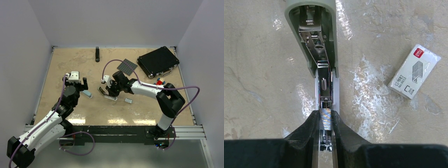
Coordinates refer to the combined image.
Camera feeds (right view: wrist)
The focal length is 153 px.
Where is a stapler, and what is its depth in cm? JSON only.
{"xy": [312, 37], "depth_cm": 8.9}
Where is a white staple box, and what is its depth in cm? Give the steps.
Position in the image: (413, 70)
Opposite edges: (398, 93), (429, 50)
Size in the image = sqrt((429 - 398)**2 + (93 - 50)**2) = 53 px
Physical size ~ 5.5 cm
Depth = focal length * physical size / size in the image = 153 * 5.5 / 53 = 15.9 cm
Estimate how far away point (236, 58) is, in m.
0.200
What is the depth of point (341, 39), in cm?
18.5
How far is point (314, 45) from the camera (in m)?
0.098
